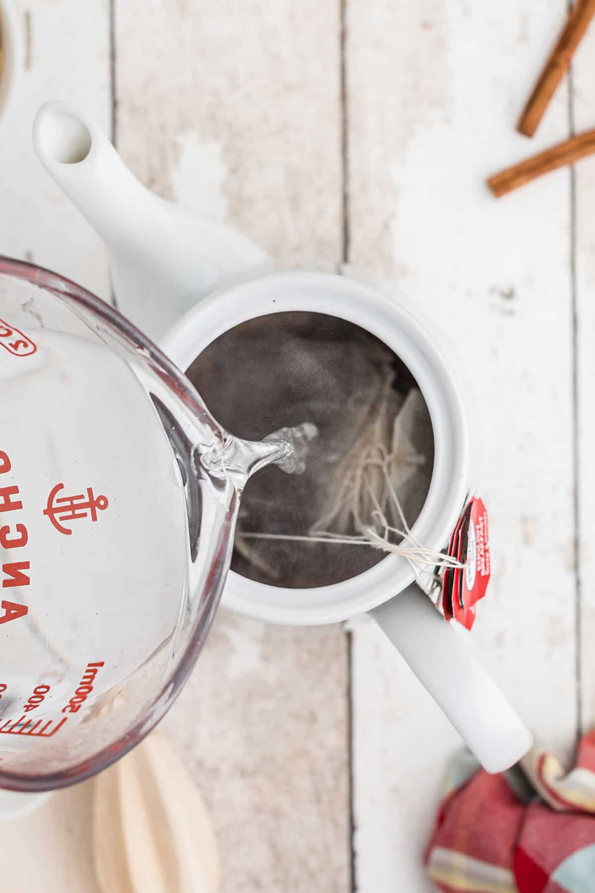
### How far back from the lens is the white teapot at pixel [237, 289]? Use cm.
The depth is 37 cm.

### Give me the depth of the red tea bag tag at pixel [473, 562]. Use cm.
I'd say 38 cm.

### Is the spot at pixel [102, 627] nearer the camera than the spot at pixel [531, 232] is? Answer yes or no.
yes

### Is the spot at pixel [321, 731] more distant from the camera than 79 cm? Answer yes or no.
no

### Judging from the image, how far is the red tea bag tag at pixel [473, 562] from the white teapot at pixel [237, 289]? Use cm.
roughly 11 cm

